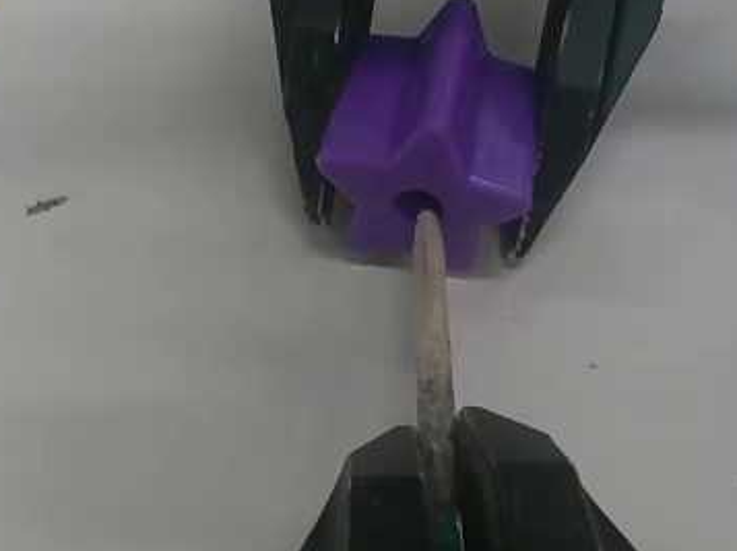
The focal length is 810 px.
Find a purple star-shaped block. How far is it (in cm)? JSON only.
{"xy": [434, 120], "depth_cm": 11.6}
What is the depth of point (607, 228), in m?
0.14
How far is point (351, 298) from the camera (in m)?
0.14
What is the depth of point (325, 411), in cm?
12.8
